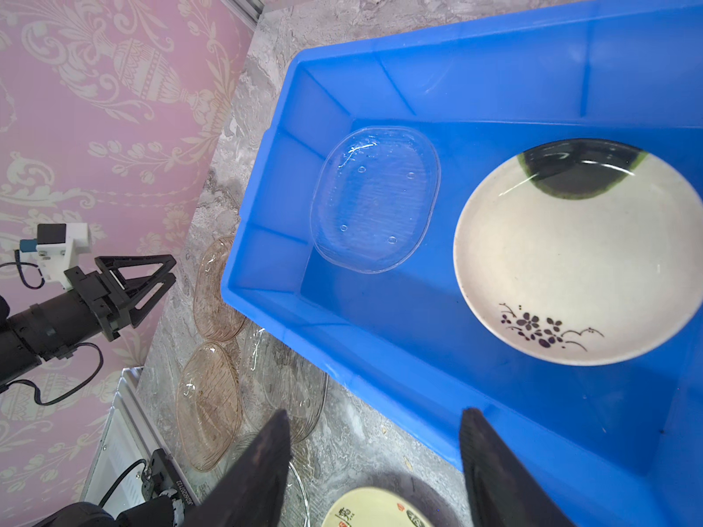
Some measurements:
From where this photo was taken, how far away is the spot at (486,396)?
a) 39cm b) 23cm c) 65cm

b)

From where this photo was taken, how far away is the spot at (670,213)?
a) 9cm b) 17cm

b)

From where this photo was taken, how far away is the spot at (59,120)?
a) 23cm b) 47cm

b)

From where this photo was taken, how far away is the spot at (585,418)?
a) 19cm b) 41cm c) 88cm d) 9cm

a)

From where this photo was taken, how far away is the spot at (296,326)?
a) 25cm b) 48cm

a)

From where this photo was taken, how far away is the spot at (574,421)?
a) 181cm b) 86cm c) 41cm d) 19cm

d)

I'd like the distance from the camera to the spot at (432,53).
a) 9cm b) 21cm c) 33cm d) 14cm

b)

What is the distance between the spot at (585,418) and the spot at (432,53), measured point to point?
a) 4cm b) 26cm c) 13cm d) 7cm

b)

